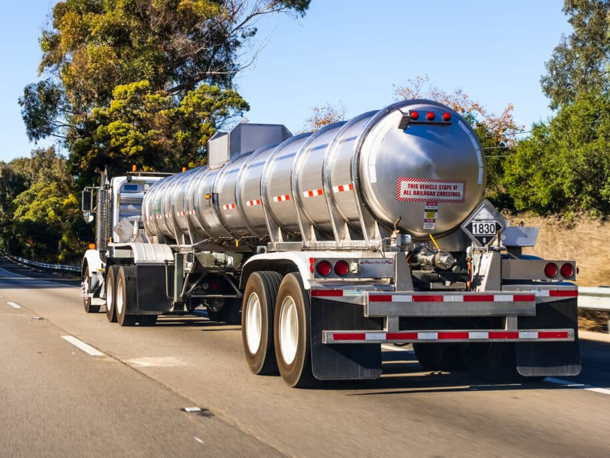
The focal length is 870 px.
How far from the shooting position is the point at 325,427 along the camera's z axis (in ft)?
22.7

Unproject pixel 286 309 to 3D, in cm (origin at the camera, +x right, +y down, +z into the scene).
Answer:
(-20, 86, 925)

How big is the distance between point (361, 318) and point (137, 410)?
89.2 inches

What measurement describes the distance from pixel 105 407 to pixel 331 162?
3642 mm

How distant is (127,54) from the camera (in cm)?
4821

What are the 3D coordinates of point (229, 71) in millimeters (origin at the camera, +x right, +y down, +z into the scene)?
(-4375, -9098, 50092)

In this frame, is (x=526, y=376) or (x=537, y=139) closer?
(x=526, y=376)

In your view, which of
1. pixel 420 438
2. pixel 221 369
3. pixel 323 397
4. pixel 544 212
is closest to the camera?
pixel 420 438

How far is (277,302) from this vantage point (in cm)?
934

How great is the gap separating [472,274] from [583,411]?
188cm

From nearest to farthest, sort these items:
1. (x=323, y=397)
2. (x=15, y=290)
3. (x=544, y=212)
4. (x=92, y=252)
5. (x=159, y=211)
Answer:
(x=323, y=397)
(x=159, y=211)
(x=92, y=252)
(x=15, y=290)
(x=544, y=212)

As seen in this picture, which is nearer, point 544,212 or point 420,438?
point 420,438

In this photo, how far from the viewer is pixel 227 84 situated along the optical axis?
165 feet

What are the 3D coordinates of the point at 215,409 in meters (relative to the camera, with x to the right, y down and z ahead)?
(-0.79, 1.61, 7.73)

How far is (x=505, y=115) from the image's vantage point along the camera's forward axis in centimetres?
5466

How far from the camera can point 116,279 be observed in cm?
1736

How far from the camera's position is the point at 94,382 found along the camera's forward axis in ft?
30.5

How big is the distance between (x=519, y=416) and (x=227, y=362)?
465 centimetres

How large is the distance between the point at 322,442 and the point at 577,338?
372 cm

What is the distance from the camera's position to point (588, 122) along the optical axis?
43662 mm

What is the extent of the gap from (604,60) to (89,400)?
51.5m

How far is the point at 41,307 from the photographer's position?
22247 millimetres

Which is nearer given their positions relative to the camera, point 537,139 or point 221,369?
point 221,369
